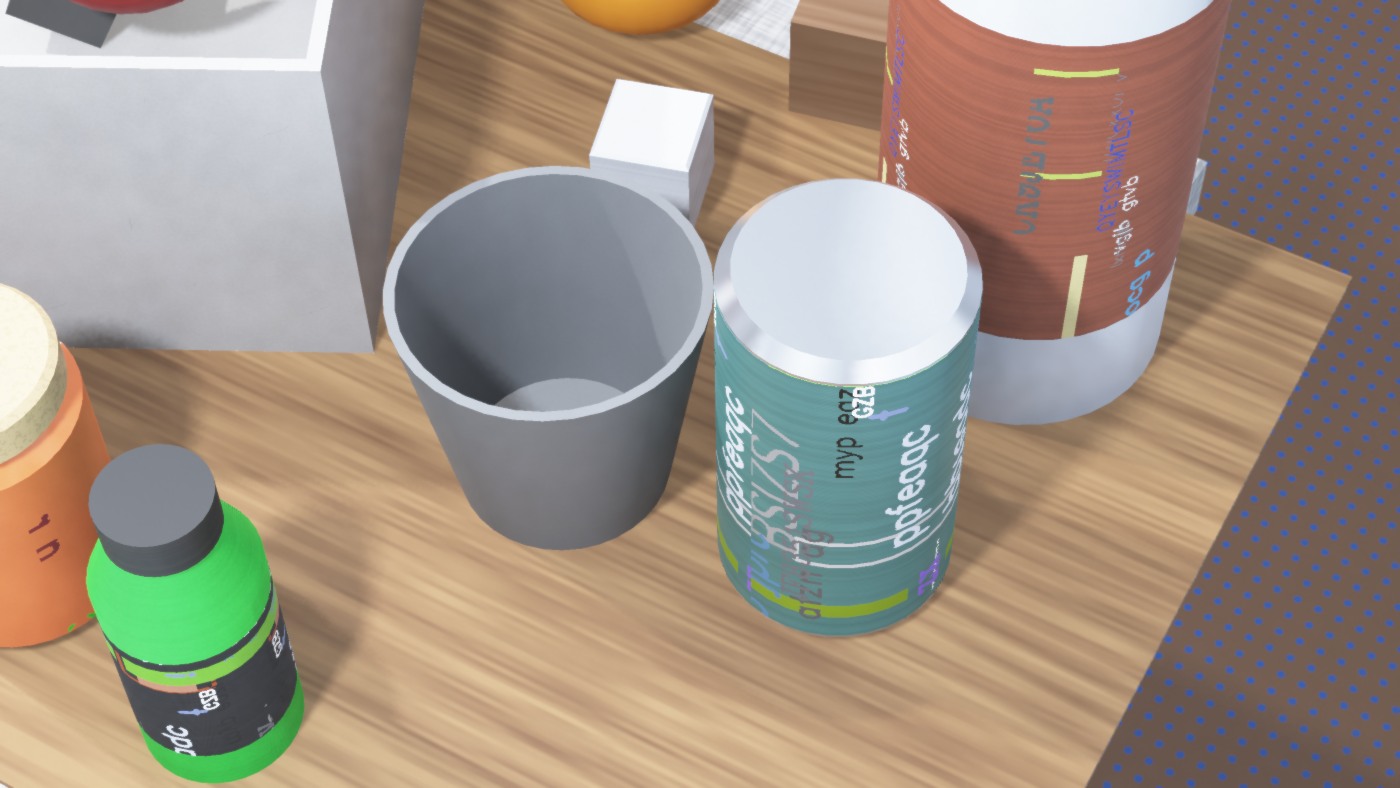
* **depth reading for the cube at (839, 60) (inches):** 30.8
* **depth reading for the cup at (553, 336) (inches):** 28.6
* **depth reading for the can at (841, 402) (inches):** 23.5
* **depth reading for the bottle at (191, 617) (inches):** 23.8
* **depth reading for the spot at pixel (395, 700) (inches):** 26.7
